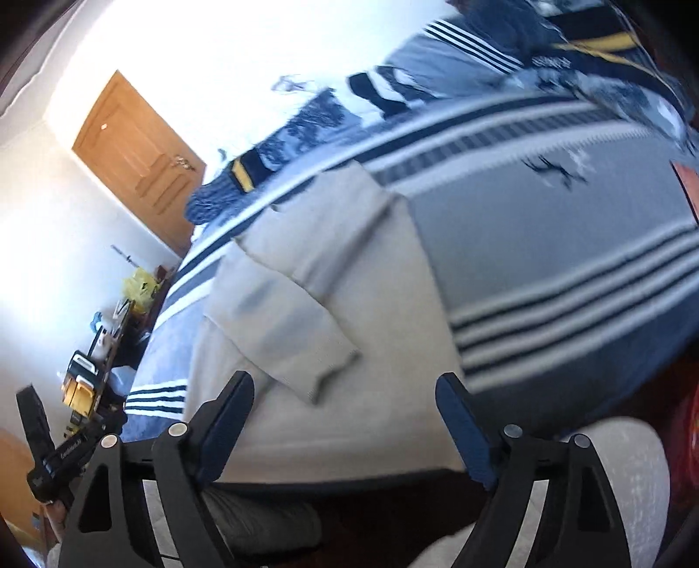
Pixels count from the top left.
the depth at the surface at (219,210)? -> Roughly 1.131 m.
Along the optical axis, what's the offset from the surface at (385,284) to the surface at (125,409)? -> By about 0.264 m.
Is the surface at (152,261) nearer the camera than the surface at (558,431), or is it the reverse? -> The surface at (558,431) is the nearer one.
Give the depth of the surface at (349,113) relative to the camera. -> I'd say 0.827 m.
